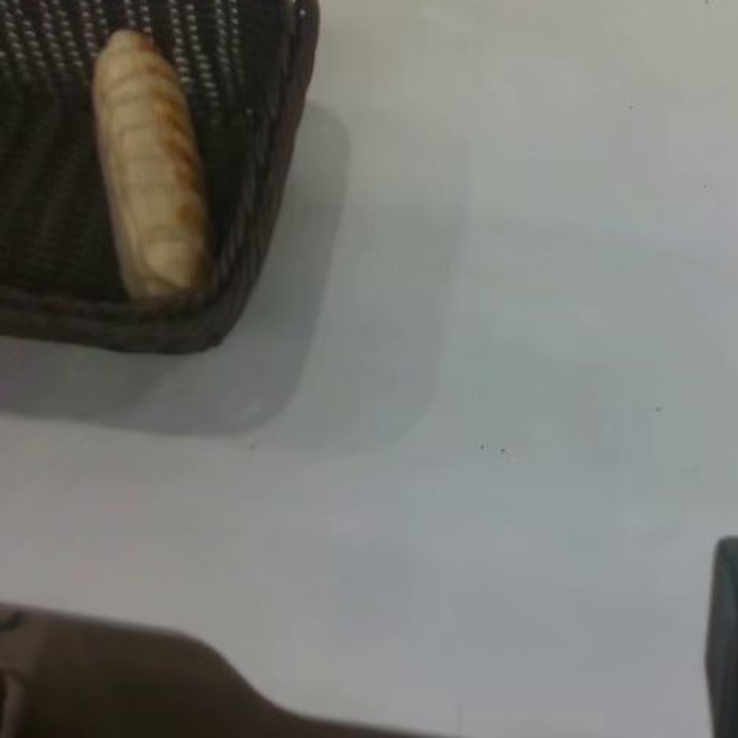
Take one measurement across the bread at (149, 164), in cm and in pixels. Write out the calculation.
Real span ≈ 4.1 cm
Endpoints: (103, 173), (199, 155)
Span in the image = √((199 - 103)² + (173 - 155)²) = 98 px
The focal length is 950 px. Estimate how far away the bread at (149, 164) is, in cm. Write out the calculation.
Distance from the camera = focal length · real span / span in the image = 950 · 4.1 / 98 = 39.7 cm
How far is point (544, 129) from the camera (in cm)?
53.0
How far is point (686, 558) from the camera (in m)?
0.43
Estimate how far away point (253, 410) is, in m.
0.45
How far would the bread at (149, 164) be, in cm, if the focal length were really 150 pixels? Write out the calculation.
Distance from the camera = focal length · real span / span in the image = 150 · 4.1 / 98 = 6.3 cm
